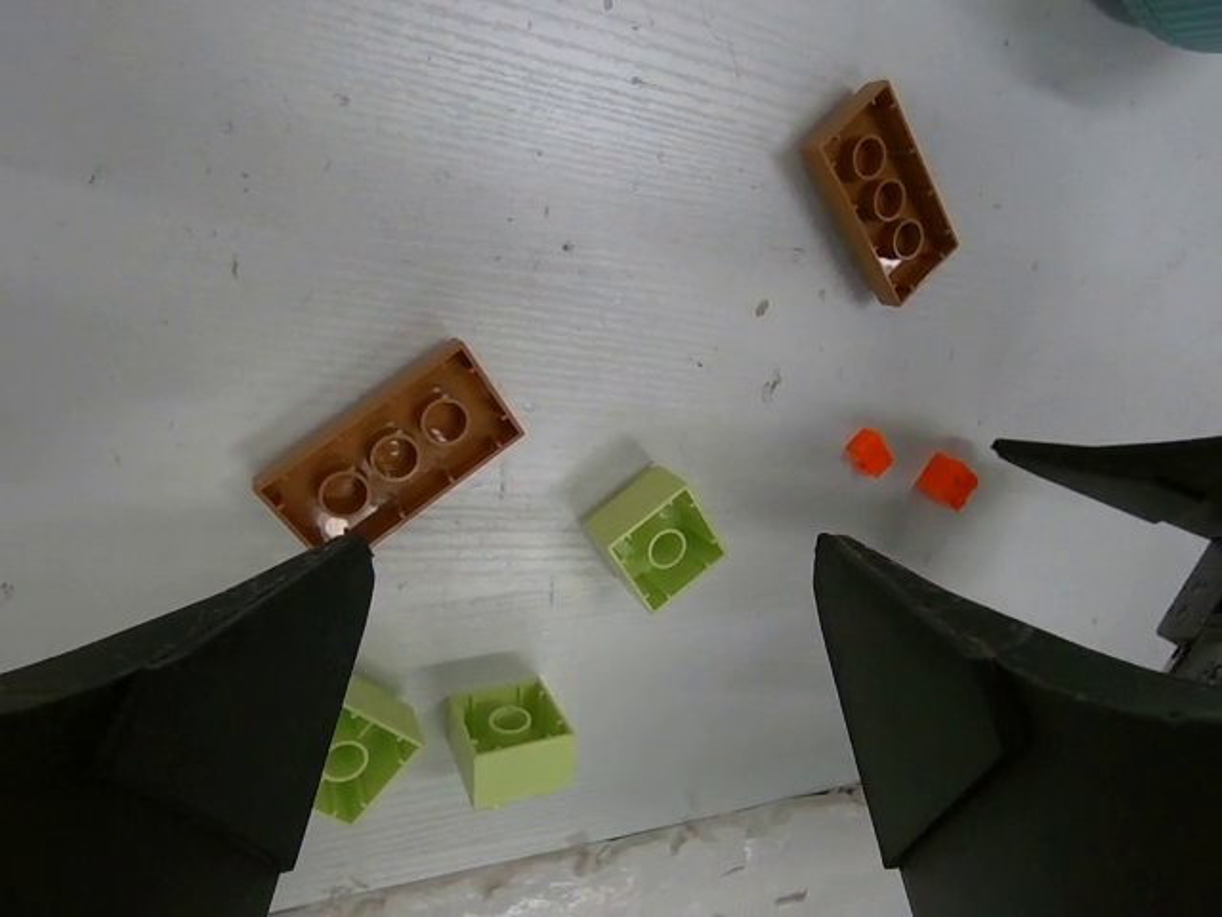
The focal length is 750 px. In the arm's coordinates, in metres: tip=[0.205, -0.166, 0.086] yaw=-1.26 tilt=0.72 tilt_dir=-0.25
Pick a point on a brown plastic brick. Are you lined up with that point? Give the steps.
Brown plastic brick: at (396, 449)
Spot straight below the gripper: (493, 465)
Gap right in the image ~ -0.024 m
Gap up in the image ~ 0.006 m
Image right, in the arm's axes = (cos(yaw), sin(yaw)) = (cos(-1.26), sin(-1.26)) = (0.306, -0.952)
Image up, in the arm's axes = (-sin(yaw), cos(yaw)) = (0.952, 0.306)
Move = gap right * image right + gap up * image up = -0.024 * (0.306, -0.952) + 0.006 * (0.952, 0.306) = (-0.002, 0.025) m
Target = tip + move = (0.205, -0.166) + (-0.002, 0.025) = (0.203, -0.141) m
Length of the move = sqrt((-0.002)**2 + 0.025**2) = 0.025 m
Lined up (within 0.02 m)? 0.025 >= 0.02, so no
